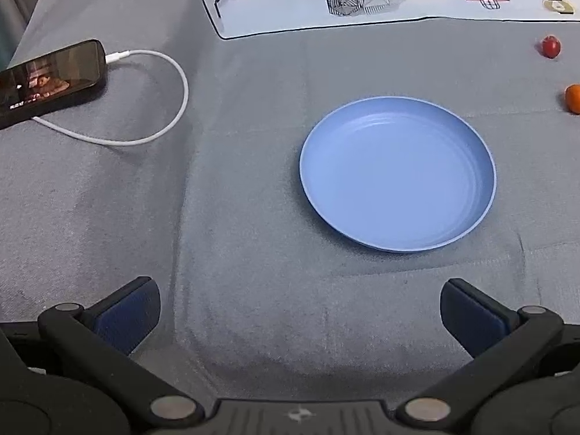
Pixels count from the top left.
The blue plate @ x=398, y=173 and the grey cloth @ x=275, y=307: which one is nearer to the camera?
The grey cloth.
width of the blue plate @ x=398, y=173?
About 19.6 centimetres.
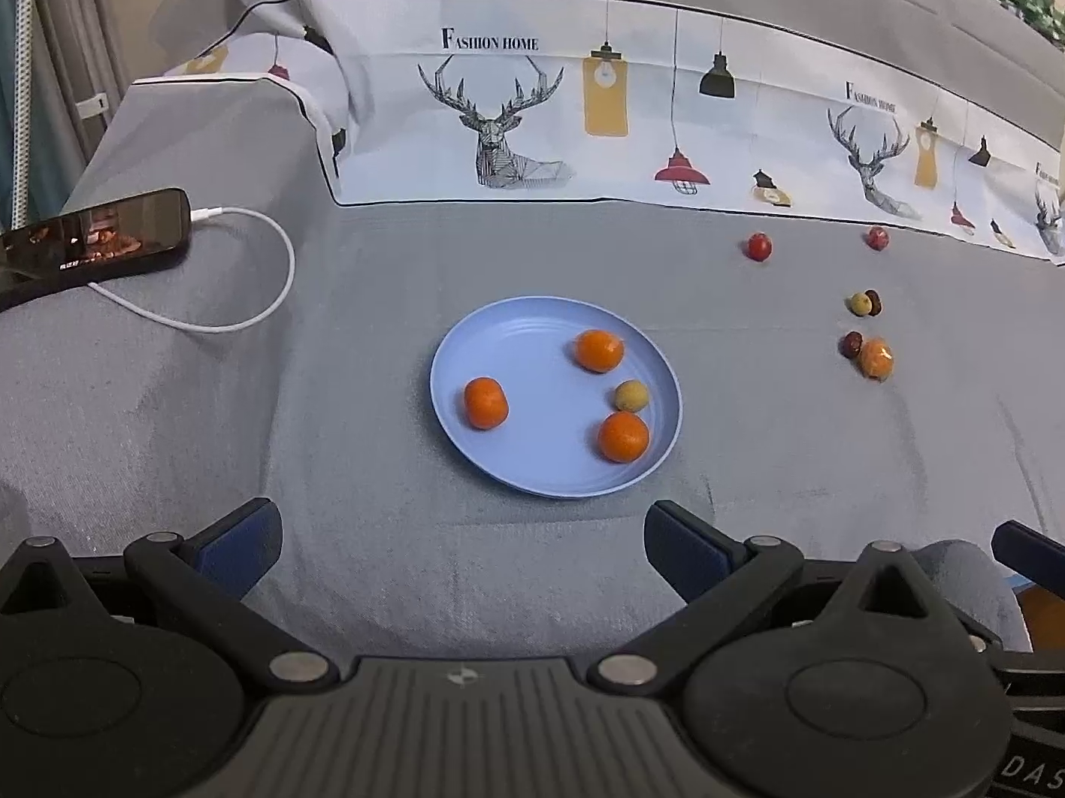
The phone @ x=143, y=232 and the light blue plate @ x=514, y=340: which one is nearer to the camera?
The phone.
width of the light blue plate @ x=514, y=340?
About 19.6 centimetres.
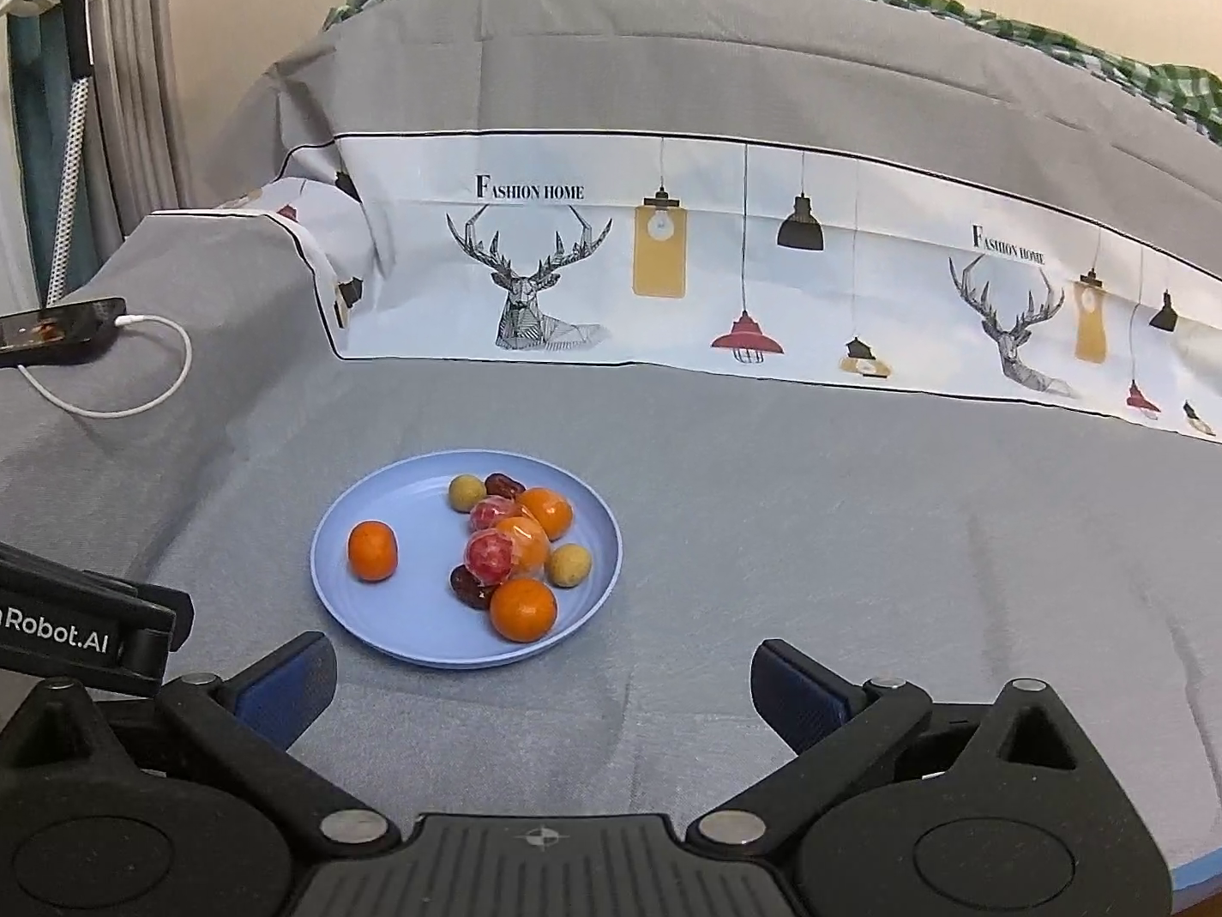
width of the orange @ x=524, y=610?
About 3.8 centimetres.
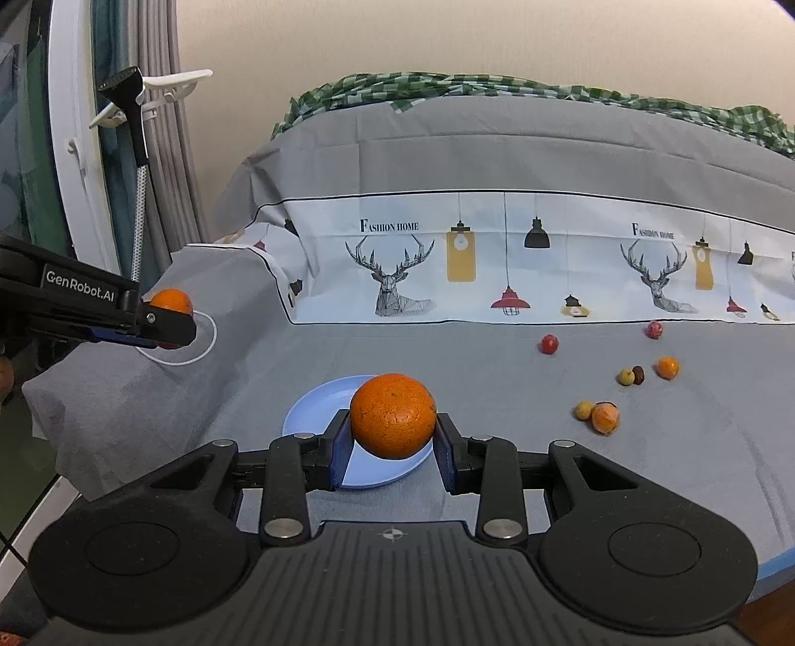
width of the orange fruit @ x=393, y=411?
About 3.1 centimetres.
